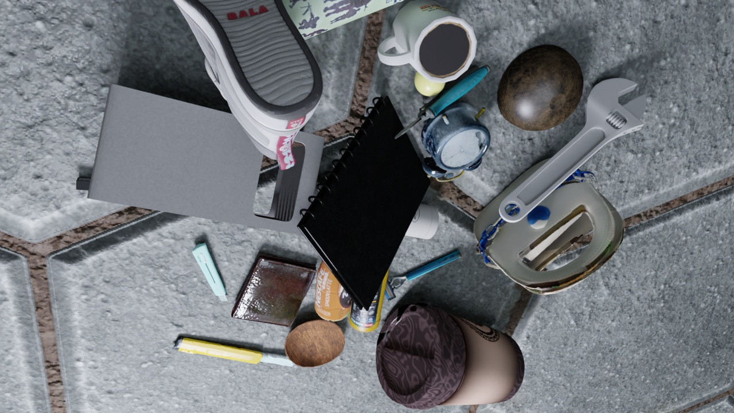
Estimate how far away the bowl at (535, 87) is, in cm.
72.5
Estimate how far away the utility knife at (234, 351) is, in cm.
88.1
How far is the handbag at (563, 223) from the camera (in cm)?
76.8
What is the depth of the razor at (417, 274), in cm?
87.9
